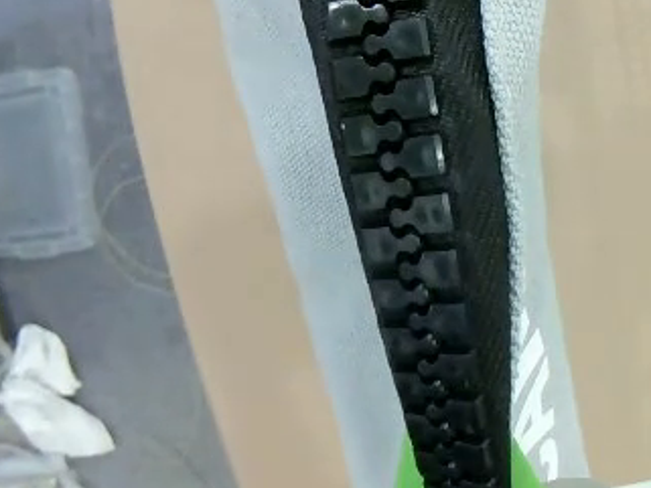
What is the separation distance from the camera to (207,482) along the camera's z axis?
1596mm

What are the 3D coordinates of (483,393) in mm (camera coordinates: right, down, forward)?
(25, 24, 113)

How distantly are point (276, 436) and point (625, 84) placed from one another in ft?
1.330

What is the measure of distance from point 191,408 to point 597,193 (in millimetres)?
1191

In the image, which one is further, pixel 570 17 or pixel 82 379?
pixel 82 379

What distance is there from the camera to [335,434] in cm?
60.5

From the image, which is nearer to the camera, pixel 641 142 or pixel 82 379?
pixel 641 142

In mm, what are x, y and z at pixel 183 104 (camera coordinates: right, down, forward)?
(-110, -106, 551)

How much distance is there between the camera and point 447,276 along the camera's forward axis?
106 millimetres

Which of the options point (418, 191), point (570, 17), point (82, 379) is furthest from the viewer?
point (82, 379)

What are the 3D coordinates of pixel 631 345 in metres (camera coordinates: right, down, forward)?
(0.250, 0.084, 0.564)

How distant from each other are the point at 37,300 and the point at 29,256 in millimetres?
103

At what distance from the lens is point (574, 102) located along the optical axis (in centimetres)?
53.4

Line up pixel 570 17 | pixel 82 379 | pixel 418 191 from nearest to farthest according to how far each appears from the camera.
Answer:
pixel 418 191 < pixel 570 17 < pixel 82 379

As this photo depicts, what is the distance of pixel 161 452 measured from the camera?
1589mm

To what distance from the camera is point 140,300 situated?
4.916ft

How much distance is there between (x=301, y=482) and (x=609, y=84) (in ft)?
1.381

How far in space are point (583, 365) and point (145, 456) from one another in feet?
4.128

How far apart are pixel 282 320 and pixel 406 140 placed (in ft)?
1.622

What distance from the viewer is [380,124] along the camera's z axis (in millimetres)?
100

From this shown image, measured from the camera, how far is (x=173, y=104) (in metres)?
0.551

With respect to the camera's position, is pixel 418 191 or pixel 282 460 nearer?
pixel 418 191

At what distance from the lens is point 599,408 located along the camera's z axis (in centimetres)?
58.0
